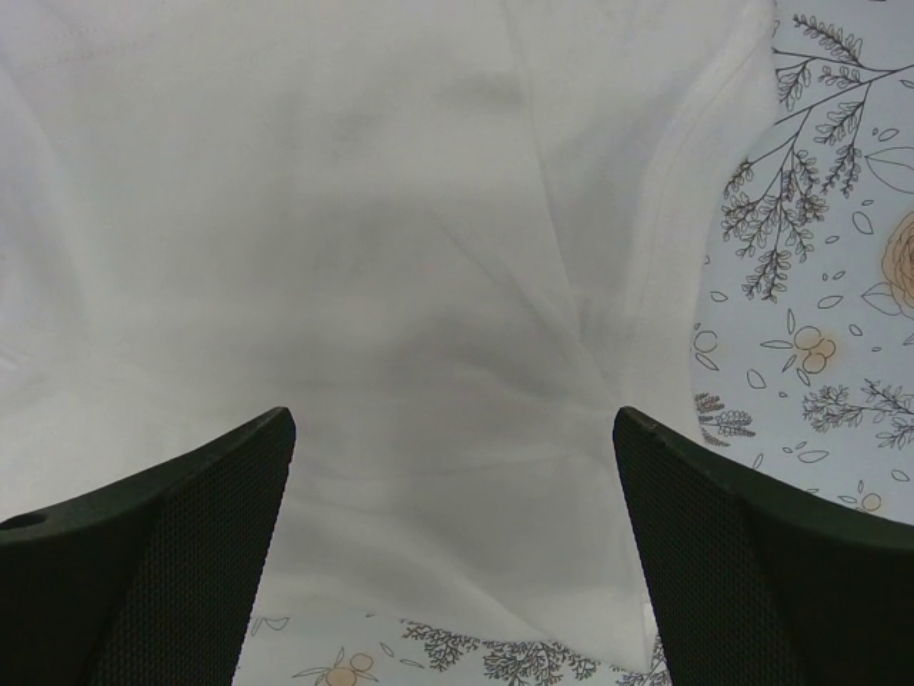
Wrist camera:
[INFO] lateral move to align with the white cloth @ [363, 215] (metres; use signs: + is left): 0.03
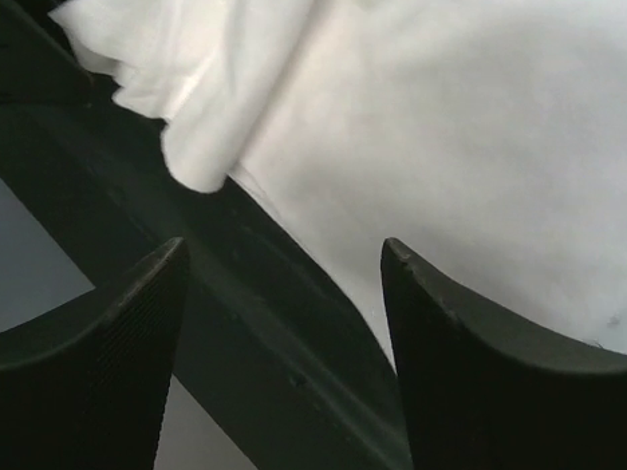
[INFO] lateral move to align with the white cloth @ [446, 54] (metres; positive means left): -0.05
